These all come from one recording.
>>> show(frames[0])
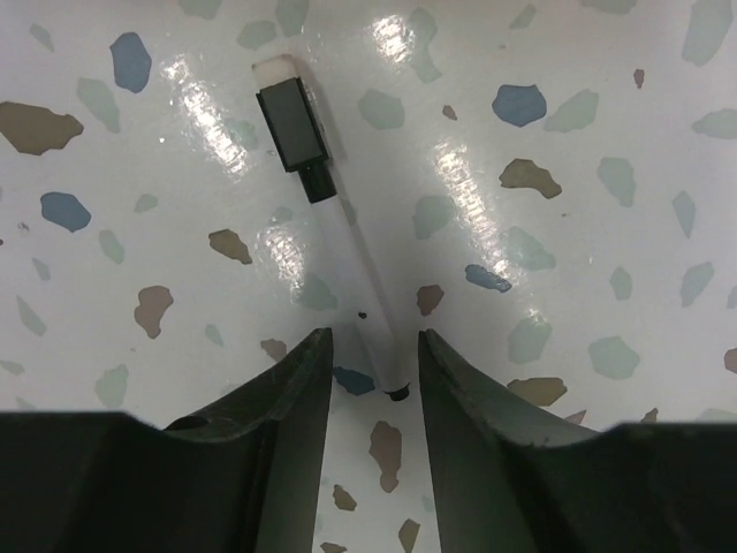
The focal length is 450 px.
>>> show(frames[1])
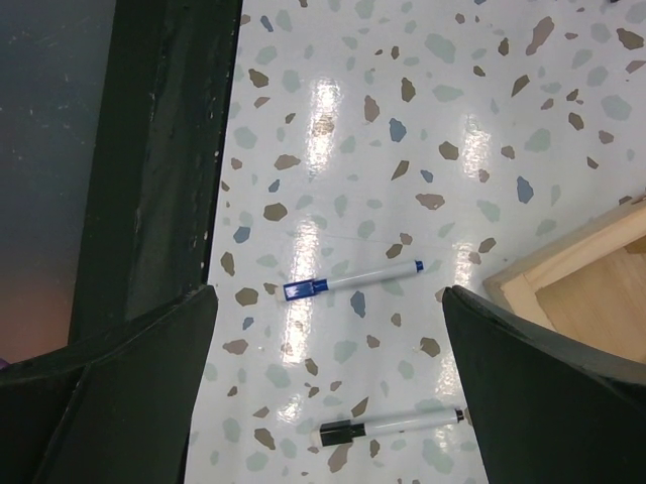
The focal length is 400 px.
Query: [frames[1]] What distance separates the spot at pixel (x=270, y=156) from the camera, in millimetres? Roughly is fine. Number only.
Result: 317
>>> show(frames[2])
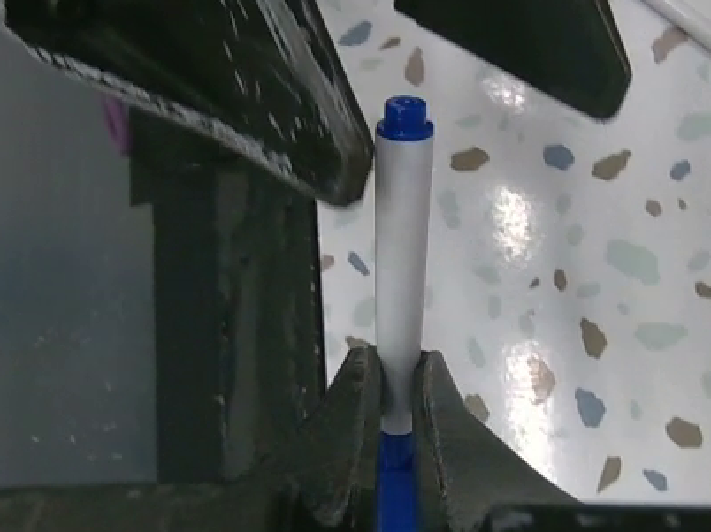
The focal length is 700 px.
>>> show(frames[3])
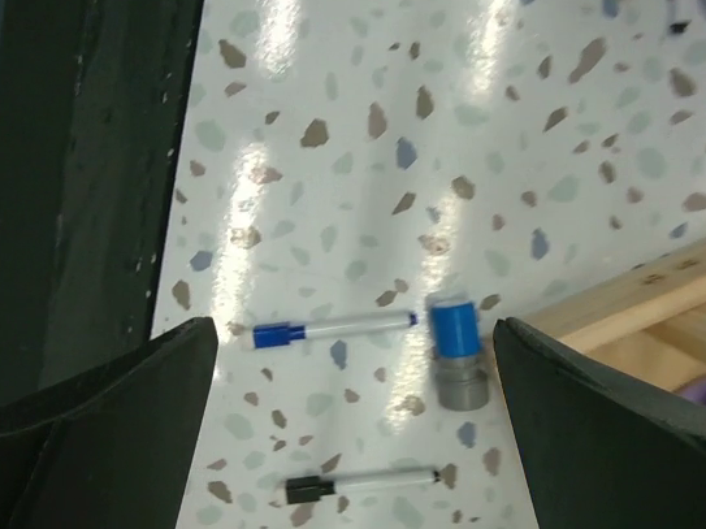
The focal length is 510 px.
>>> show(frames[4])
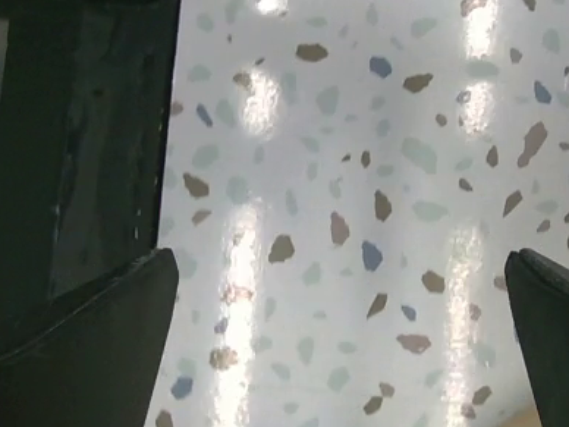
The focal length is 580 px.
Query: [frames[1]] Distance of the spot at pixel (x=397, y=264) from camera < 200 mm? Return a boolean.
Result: False
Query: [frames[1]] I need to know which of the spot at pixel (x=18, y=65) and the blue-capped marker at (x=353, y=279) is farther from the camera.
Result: spot at pixel (x=18, y=65)
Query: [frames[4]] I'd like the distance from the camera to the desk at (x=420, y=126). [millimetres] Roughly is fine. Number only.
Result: 359
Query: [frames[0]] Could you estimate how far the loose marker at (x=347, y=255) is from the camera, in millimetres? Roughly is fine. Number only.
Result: 146
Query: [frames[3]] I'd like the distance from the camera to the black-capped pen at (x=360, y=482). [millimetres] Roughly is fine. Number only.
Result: 345
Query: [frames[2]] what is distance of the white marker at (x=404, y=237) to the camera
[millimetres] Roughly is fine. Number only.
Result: 122
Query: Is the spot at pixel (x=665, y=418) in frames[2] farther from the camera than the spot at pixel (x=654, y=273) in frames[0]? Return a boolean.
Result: True
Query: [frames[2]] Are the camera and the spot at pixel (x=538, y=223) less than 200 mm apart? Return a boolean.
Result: False
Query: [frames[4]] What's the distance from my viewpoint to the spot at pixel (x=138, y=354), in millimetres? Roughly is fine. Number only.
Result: 128
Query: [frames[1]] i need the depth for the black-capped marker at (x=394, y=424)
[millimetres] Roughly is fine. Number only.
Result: 293
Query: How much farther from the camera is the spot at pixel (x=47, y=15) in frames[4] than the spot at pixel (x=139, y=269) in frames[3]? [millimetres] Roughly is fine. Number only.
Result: 65
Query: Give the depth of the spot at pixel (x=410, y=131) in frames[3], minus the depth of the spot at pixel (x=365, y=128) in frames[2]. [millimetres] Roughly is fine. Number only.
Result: 207
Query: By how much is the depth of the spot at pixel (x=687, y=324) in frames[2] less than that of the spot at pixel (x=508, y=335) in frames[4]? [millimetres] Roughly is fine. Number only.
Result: 47
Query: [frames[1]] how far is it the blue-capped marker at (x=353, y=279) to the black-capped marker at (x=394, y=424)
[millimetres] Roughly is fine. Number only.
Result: 111
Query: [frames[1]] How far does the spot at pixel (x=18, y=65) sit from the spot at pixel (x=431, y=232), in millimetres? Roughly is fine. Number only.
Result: 388
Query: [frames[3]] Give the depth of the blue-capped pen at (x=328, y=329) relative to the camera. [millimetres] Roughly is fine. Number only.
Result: 328
